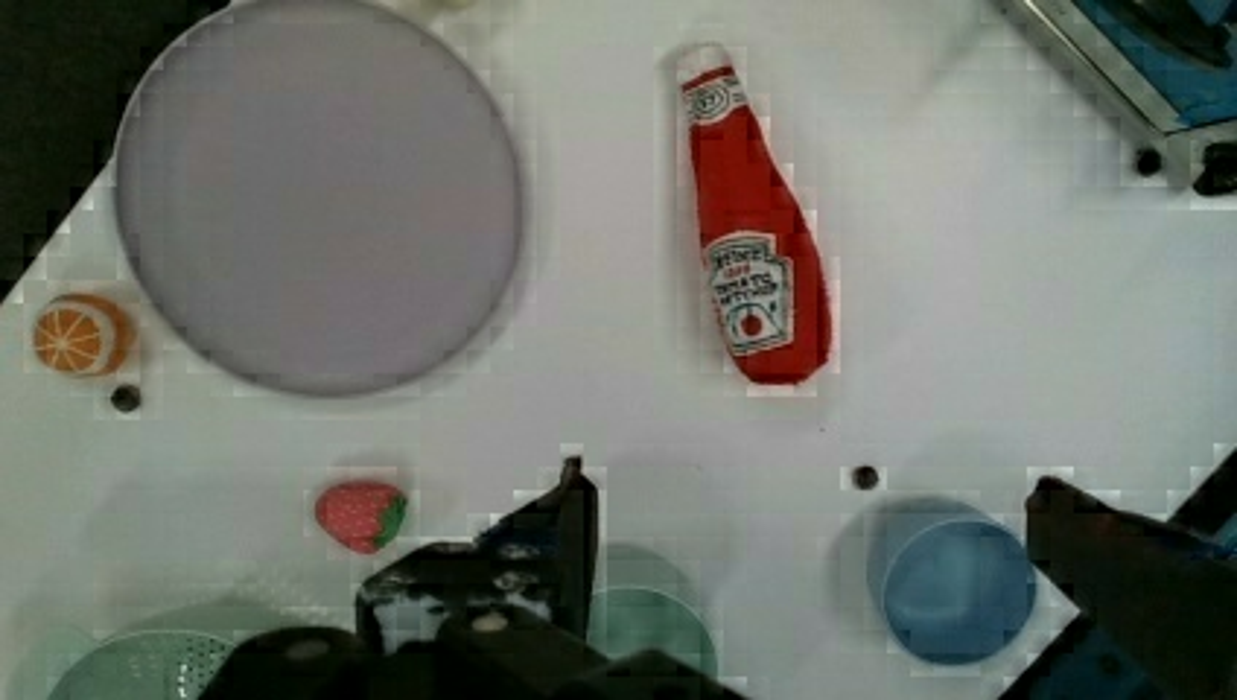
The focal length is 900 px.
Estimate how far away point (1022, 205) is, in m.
0.535
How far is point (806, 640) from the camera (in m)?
0.519
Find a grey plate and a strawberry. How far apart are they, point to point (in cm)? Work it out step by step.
Grey plate: pixel (319, 173), depth: about 49.1 cm
Strawberry: pixel (363, 506), depth: about 52.8 cm
Offset across the image: about 18.8 cm
Depth offset = 52.8 - 49.1 = 3.7 cm
Straight-line distance = sqrt(offset across the image^2 + depth offset^2) = sqrt(18.8^2 + 3.7^2) = 19.2 cm
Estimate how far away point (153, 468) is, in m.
0.538
